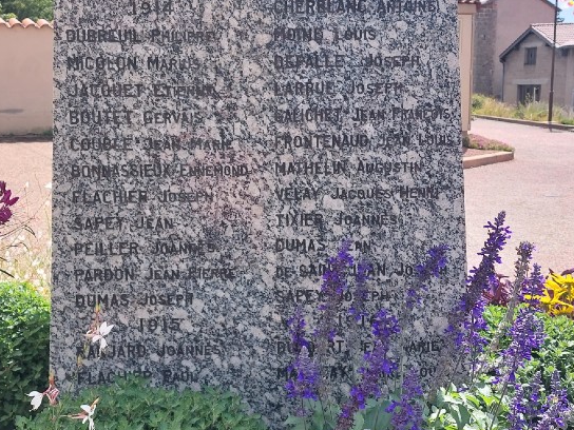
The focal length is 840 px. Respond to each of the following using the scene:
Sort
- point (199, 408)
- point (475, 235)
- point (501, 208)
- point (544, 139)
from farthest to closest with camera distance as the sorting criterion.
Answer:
1. point (544, 139)
2. point (501, 208)
3. point (475, 235)
4. point (199, 408)

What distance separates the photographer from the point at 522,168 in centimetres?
1587

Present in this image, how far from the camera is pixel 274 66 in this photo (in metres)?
3.00

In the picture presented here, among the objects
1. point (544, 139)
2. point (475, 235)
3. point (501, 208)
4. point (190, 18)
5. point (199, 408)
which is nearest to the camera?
point (199, 408)

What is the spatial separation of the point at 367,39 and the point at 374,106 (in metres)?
0.24

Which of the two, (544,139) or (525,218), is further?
(544,139)

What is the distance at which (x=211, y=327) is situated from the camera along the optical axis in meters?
3.06

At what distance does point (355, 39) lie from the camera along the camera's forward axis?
3.01m

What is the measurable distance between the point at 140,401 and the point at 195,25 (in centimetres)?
131

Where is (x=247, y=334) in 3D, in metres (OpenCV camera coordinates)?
(-0.14, 0.44, 3.07)

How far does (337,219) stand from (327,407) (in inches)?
29.5

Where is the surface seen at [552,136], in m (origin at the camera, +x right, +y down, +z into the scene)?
(8.71, -2.58, 27.36)

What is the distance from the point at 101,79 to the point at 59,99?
0.54ft

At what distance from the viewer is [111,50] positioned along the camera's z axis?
2968mm

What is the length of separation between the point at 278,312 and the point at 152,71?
0.98 metres

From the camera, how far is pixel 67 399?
2.68 meters

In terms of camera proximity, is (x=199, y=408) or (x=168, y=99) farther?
(x=168, y=99)

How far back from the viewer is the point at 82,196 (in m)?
3.00

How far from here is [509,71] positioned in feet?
156

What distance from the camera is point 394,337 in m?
2.79

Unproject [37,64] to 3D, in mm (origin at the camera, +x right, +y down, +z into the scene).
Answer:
(-5870, -3537, 19866)

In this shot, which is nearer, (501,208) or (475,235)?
(475,235)

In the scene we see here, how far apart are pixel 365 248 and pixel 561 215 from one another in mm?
7753
